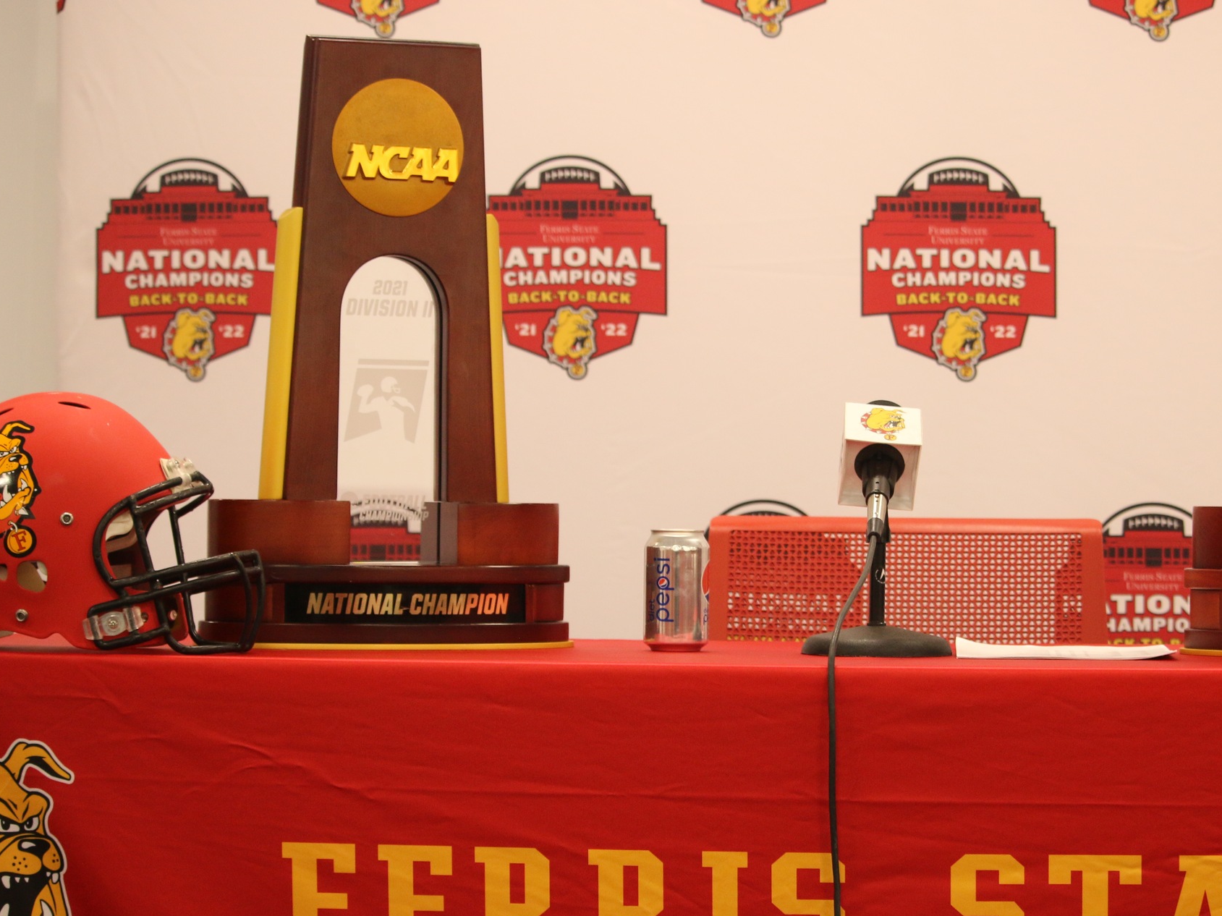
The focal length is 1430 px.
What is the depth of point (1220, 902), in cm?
123.7
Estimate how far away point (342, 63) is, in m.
1.514
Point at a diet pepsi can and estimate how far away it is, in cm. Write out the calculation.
Position in the image: (676, 590)
Endpoints: (675, 648), (678, 529)
Size in the image = sqrt((678 - 675)^2 + (648 - 529)^2) = 119 px
Real size ≈ 12.7 cm
Distance from the camera = focal length * real size / size in the image = 1430 * 12.7 / 119 = 152.6 cm
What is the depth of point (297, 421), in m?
1.491
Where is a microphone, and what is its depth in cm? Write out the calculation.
Position in the image: (880, 459)
Endpoints: (877, 536), (884, 401)
Size in the image = sqrt((884 - 877)^2 + (536 - 401)^2) = 135 px
Real size ≈ 13.6 cm
Distance from the camera = focal length * real size / size in the image = 1430 * 13.6 / 135 = 144.1 cm
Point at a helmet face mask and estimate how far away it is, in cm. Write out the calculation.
Position in the image: (164, 580)
Endpoints: (164, 461), (179, 651)
Size in the image = sqrt((179 - 164)^2 + (651 - 461)^2) = 191 px
Real size ≈ 18.5 cm
Distance from the camera = focal length * real size / size in the image = 1430 * 18.5 / 191 = 138.5 cm
